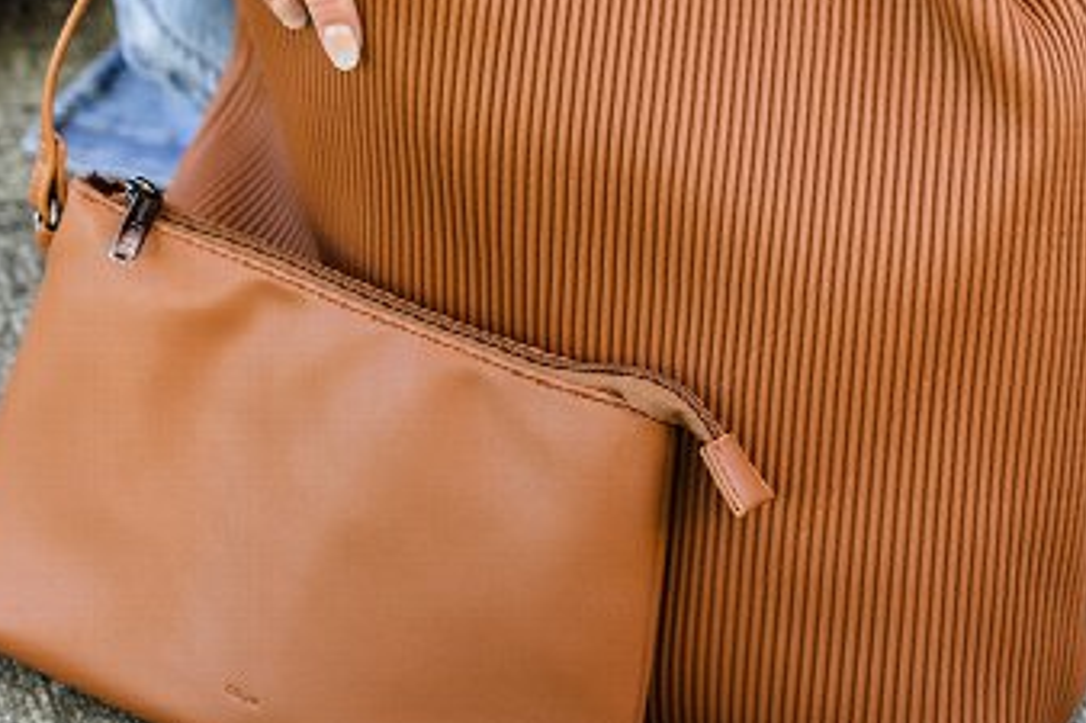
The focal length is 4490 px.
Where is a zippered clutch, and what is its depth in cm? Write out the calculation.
Location: (329, 522)
Edges: (20, 358), (647, 695)
Span in pixels = sqrt((647 - 20)^2 + (695 - 358)^2) = 712 px
Real span ≈ 23.5 cm
Depth = focal length * real span / span in pixels = 4490 * 23.5 / 712 = 148.2 cm
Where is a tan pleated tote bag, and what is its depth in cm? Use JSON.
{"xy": [766, 194], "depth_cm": 142.9}
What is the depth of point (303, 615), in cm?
148.5
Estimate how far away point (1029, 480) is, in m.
1.47
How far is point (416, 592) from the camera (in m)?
1.47
